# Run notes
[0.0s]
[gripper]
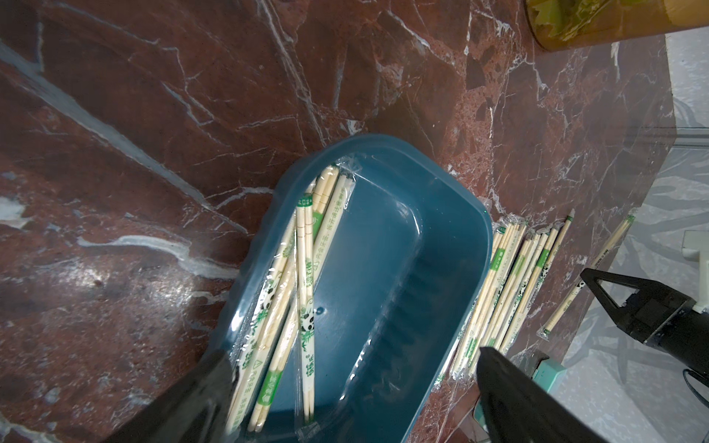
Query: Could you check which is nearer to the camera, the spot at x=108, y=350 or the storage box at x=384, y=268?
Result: The spot at x=108, y=350
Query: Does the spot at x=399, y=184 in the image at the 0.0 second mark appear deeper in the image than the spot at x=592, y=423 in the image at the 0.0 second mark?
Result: No
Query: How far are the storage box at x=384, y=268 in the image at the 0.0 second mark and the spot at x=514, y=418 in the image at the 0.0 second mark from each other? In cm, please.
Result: 14.7 centimeters
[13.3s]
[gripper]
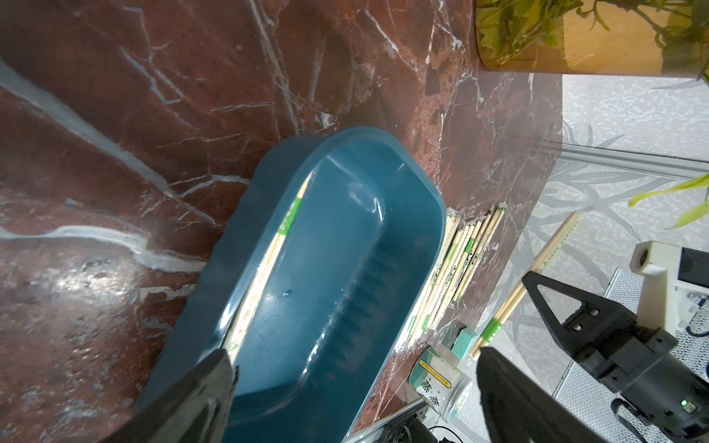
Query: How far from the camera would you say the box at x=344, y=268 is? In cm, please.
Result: 23.4 centimeters
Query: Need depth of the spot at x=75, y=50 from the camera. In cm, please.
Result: 9.5 centimeters
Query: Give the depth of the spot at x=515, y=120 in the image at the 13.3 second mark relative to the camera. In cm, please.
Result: 40.7 centimeters
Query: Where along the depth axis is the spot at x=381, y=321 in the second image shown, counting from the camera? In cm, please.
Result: 22.7 centimeters
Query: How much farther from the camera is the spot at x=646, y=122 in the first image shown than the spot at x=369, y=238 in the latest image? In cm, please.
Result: 19.8 centimeters
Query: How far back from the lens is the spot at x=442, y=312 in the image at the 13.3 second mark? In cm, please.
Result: 46.3 centimeters
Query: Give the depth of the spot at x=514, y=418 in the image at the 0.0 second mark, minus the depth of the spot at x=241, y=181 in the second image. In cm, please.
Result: -7.8 centimeters
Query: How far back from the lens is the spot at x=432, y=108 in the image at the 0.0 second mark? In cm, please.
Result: 20.4 centimeters
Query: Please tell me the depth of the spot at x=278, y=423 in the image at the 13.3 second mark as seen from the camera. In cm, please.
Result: 22.3 centimeters
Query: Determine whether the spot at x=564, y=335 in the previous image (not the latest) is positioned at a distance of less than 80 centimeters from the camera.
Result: Yes
